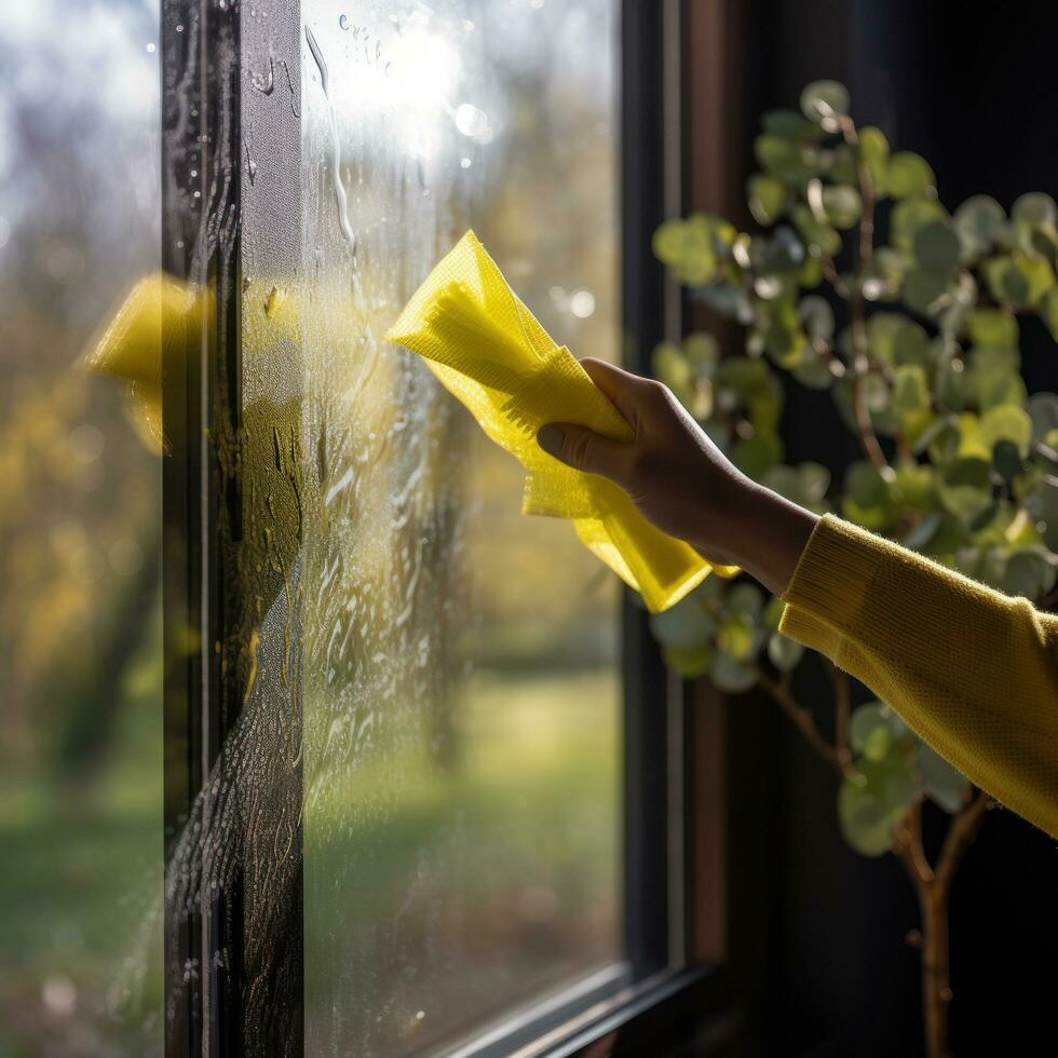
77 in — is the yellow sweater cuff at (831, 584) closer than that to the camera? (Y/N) Y
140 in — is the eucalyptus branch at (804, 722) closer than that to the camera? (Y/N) Y
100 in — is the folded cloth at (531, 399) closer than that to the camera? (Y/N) Y
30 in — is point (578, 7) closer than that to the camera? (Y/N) N
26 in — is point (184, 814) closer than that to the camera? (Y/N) N
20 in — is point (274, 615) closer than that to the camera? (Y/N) N
